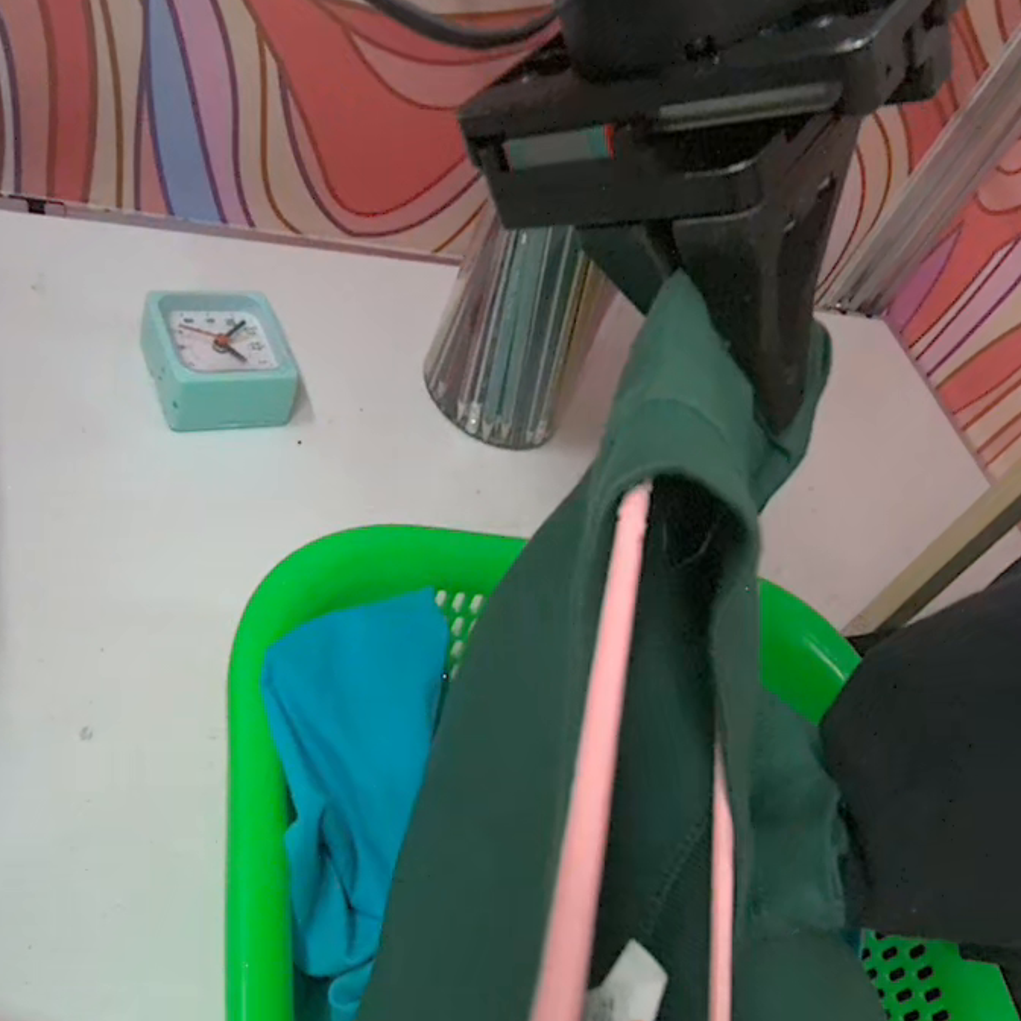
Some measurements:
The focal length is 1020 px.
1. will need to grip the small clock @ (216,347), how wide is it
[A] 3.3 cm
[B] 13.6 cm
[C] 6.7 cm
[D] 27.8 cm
[C]
